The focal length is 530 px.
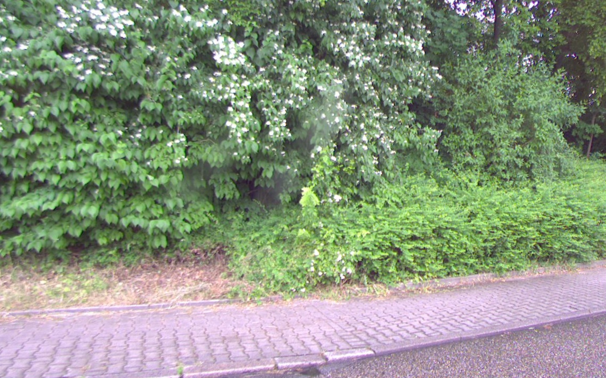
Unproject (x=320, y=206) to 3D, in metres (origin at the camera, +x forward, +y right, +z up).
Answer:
(7.27, 0.26, -0.24)

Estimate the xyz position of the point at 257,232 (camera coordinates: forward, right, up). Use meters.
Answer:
(7.12, -0.58, -0.56)

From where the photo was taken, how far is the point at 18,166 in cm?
635

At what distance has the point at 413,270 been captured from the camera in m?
7.55

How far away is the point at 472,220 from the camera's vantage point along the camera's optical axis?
738 cm

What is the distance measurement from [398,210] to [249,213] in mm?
2190

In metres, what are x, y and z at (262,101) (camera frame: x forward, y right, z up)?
(6.80, -0.50, 1.07)

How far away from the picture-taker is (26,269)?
6.80 metres

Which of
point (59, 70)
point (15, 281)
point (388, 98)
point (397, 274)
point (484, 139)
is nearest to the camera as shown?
point (59, 70)

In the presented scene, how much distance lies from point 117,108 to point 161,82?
0.67m

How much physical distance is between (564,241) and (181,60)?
21.3 ft

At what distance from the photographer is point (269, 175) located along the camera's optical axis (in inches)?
291

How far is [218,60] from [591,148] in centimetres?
1066

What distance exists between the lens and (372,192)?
7781mm

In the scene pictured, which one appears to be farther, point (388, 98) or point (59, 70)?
point (388, 98)

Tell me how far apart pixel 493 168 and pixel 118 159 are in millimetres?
5973

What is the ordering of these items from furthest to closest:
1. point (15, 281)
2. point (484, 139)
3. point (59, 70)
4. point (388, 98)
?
point (484, 139), point (388, 98), point (15, 281), point (59, 70)

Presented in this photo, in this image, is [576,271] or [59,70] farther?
[576,271]

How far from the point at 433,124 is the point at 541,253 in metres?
3.08

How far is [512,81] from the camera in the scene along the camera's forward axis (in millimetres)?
9052

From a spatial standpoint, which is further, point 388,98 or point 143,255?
point 388,98

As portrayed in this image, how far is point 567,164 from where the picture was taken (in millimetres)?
9787

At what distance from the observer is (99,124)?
250 inches
